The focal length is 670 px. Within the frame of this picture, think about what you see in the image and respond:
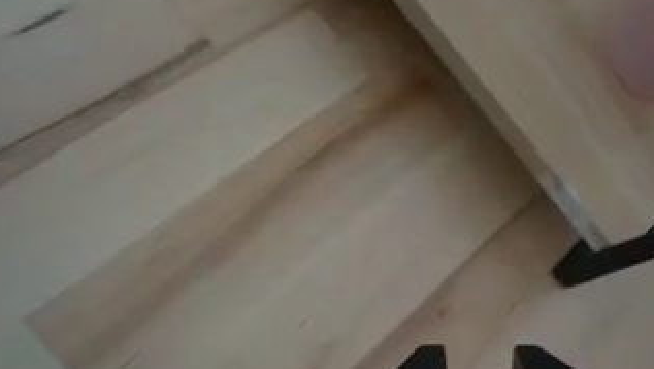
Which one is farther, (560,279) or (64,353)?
(560,279)

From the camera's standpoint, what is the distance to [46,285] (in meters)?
0.254

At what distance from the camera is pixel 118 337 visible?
0.831ft

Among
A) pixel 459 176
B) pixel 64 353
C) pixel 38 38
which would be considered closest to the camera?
pixel 64 353

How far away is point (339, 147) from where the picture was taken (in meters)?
0.303

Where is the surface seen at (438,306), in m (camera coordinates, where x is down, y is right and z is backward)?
(0.054, 0.050, -0.291)

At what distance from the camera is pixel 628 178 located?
0.290 meters

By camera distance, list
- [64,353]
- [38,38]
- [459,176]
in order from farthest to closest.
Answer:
[459,176], [38,38], [64,353]

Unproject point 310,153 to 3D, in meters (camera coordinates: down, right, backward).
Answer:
(-0.013, -0.006, -0.299)

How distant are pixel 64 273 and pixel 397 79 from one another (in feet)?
0.548

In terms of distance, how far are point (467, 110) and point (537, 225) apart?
6.6 cm

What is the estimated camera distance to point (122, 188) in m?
0.272

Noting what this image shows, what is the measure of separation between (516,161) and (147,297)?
0.183 metres

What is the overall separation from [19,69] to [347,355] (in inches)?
6.62

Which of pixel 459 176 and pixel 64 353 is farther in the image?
pixel 459 176

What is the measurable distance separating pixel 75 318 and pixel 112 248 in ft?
0.095

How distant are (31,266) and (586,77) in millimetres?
244

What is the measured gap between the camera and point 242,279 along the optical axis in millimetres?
273

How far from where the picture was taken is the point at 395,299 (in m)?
0.286

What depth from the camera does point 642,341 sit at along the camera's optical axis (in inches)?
12.37

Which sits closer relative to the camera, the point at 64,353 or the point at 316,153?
the point at 64,353

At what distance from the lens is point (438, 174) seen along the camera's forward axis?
1.026 feet

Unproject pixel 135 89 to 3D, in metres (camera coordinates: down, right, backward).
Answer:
(-0.037, -0.075, -0.287)
